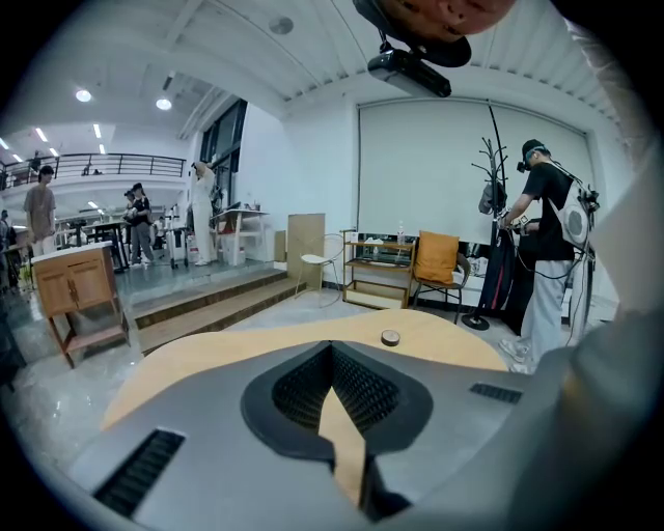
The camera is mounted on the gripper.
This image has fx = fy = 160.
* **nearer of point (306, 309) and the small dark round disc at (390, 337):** The small dark round disc at (390, 337).
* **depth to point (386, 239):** 1.87 m.
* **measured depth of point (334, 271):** 2.05 m.
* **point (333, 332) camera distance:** 0.47 m.
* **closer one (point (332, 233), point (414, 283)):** Point (414, 283).
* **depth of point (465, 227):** 1.41 m.
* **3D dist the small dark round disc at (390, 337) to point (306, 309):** 1.24 m.
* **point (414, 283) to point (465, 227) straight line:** 0.87 m.
